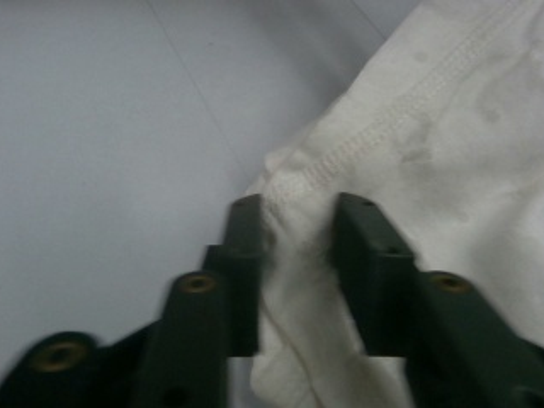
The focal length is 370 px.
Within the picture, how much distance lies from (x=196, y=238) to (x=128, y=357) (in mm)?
71

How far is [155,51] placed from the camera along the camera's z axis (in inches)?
6.57

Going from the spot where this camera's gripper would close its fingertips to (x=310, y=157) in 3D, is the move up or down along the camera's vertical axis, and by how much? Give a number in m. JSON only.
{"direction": "up", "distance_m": 0.020}

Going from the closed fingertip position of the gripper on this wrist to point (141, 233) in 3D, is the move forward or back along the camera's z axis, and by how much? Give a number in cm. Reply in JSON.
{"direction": "forward", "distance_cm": 2.0}

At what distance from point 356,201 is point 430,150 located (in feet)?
0.14

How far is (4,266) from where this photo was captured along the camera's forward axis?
12.6 centimetres

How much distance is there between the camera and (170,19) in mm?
176

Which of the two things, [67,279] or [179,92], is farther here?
[179,92]

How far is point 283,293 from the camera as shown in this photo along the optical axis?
0.10m

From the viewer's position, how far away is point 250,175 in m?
0.14

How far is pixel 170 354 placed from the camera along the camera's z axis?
0.05m

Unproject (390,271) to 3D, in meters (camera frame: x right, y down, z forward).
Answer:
(0.023, 0.013, 0.072)

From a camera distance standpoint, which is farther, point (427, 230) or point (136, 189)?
point (136, 189)

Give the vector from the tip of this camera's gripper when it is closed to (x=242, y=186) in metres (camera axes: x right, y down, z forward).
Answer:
(-0.018, -0.013, 0.028)

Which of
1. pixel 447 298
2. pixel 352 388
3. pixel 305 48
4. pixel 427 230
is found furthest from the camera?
pixel 305 48

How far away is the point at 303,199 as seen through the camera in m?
0.11

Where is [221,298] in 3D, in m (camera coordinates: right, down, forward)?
(-0.009, 0.016, 0.064)

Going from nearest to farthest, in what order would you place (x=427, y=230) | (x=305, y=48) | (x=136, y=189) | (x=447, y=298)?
(x=447, y=298), (x=427, y=230), (x=136, y=189), (x=305, y=48)

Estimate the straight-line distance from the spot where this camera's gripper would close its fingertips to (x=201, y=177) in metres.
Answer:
0.05

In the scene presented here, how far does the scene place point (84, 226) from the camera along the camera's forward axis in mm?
133

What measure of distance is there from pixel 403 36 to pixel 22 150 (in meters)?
0.15

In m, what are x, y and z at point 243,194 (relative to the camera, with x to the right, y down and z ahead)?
(-0.011, -0.003, 0.138)

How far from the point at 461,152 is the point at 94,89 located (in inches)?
5.81

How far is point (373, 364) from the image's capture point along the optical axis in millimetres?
91

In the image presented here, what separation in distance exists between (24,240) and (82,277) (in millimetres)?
27

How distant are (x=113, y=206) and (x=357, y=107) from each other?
0.307ft
